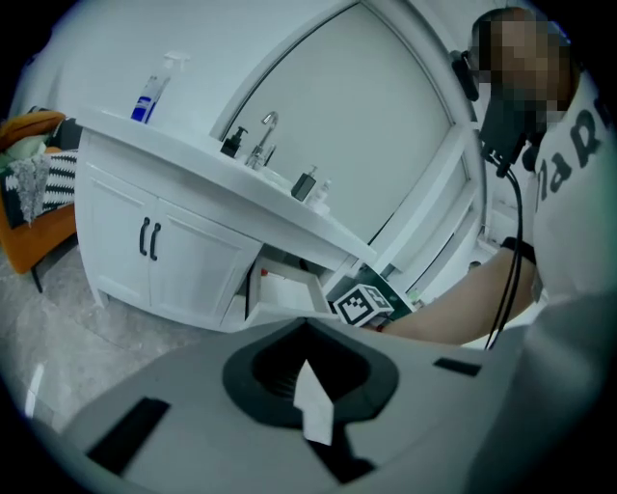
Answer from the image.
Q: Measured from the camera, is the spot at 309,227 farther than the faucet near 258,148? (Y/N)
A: N.
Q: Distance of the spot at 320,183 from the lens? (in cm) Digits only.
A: 101.4
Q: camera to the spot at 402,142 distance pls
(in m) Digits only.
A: 0.965
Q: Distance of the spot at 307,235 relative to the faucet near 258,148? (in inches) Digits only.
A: 19.6
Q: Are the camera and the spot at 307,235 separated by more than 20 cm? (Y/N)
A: Y.
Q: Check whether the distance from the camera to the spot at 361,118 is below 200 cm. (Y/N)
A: Y.
